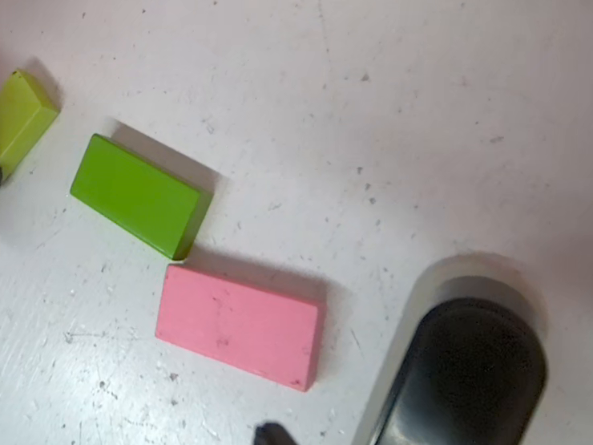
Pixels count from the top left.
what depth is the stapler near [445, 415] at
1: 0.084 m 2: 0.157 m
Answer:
2
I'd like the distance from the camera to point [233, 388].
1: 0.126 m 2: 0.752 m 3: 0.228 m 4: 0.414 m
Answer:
3
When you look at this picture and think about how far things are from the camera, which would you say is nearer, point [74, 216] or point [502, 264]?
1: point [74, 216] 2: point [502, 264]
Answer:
2
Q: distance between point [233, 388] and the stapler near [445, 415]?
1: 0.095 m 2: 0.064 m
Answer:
1
